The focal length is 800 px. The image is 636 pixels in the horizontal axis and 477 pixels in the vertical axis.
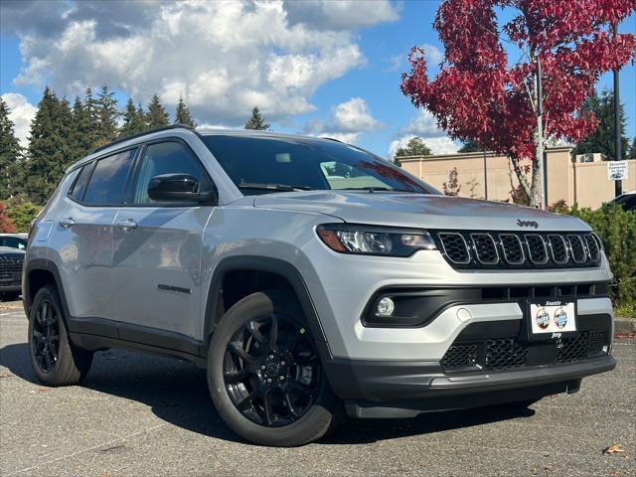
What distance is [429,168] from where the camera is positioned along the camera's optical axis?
170 ft

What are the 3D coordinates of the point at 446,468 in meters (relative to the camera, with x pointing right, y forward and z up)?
(0.62, 3.88, -1.12)

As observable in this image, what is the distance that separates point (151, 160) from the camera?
18.3 ft

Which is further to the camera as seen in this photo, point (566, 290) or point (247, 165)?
point (247, 165)

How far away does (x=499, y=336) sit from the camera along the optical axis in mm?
3822

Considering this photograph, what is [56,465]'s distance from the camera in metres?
4.14

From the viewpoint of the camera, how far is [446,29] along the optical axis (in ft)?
41.2

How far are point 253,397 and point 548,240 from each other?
1752mm

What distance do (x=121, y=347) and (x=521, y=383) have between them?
284 centimetres

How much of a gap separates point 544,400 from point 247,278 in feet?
7.43

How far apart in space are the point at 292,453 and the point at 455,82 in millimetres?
8812

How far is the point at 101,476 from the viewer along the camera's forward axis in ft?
12.9

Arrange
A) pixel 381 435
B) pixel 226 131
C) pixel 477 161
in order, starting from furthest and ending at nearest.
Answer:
pixel 477 161 → pixel 226 131 → pixel 381 435

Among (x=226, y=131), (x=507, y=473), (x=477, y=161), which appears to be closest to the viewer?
(x=507, y=473)

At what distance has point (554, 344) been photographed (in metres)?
4.07

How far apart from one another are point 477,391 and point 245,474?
1.18m

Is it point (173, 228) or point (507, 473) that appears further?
point (173, 228)

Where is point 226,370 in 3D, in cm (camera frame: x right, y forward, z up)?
(-50, 439, -72)

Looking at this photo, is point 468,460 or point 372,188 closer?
point 468,460

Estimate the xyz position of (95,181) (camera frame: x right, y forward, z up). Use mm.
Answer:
(-1731, 6242, 445)

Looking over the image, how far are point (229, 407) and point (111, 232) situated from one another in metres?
1.78

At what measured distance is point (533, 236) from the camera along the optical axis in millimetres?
4090

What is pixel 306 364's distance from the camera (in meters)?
4.09
